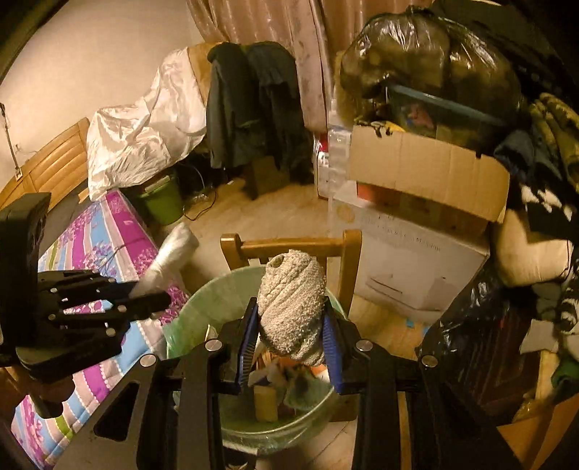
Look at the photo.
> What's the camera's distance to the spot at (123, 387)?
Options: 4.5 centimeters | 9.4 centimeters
4.5 centimeters
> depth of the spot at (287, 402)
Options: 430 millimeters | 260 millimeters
260 millimeters
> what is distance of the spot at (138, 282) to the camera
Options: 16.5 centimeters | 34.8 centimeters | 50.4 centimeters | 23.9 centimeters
16.5 centimeters
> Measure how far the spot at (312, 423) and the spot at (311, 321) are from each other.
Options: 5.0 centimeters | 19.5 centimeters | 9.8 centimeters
19.5 centimeters
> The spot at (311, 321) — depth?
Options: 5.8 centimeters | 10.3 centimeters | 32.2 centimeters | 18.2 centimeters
10.3 centimeters
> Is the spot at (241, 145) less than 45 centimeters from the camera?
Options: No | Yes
No
